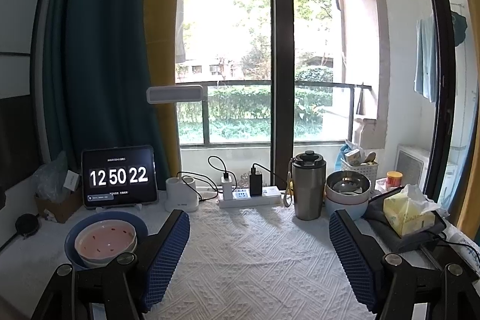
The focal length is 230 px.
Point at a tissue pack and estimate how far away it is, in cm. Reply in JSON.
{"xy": [407, 210], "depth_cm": 43.6}
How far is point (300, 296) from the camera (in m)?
0.339
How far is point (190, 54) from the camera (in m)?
1.182
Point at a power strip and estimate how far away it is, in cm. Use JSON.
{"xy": [249, 198], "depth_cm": 66.9}
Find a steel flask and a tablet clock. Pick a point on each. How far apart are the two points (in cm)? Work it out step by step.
Steel flask: pixel (308, 186), depth ≈ 55.9 cm
Tablet clock: pixel (119, 177), depth ≈ 61.2 cm
Offset in the image plane ≈ 54.5 cm
Depth offset = 61.2 - 55.9 = 5.3 cm
Straight-line distance = sqrt(offset in the image plane^2 + depth offset^2) = sqrt(54.5^2 + 5.3^2) = 54.8 cm
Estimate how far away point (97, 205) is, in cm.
56.1
